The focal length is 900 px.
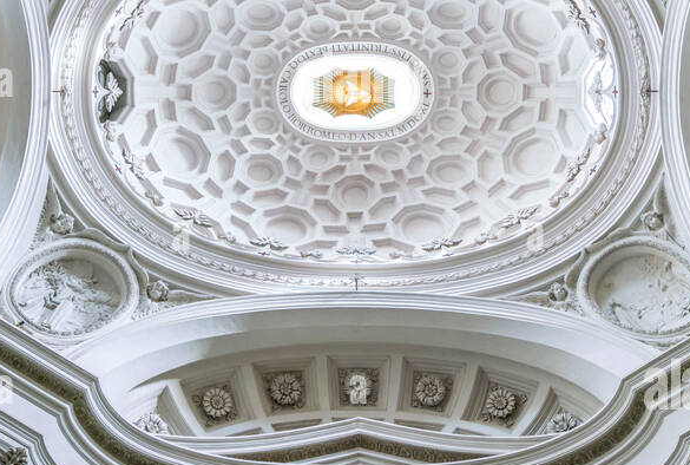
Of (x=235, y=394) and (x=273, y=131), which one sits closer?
(x=235, y=394)

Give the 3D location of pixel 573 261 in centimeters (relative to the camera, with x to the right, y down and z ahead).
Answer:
(518, 62, 2053)

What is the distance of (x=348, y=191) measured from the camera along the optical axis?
26.9 m

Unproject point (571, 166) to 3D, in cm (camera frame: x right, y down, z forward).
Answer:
(573, -168, 2273)

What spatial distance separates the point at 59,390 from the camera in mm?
15094

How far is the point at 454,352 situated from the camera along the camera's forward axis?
2098 centimetres

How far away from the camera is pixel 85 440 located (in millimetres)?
15188

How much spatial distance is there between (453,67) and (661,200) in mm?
8402

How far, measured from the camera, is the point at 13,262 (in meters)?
18.9

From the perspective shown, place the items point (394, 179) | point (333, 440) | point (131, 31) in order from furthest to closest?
point (394, 179), point (131, 31), point (333, 440)

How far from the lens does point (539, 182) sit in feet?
81.8

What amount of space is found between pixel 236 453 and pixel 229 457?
1670 millimetres

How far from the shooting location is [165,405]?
20.5 meters

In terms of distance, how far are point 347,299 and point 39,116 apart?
25.5 feet

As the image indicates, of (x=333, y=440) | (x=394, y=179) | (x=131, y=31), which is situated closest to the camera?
(x=333, y=440)

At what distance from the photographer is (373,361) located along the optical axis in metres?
21.4

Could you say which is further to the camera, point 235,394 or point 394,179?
point 394,179

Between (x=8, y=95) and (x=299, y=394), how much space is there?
30.7 ft

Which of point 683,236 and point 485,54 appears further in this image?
point 485,54

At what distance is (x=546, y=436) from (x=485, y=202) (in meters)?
9.23

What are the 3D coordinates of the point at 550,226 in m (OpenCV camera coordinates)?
(4.85, -0.18, 21.38)

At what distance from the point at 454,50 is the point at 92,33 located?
10694 mm

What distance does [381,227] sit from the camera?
26.3m
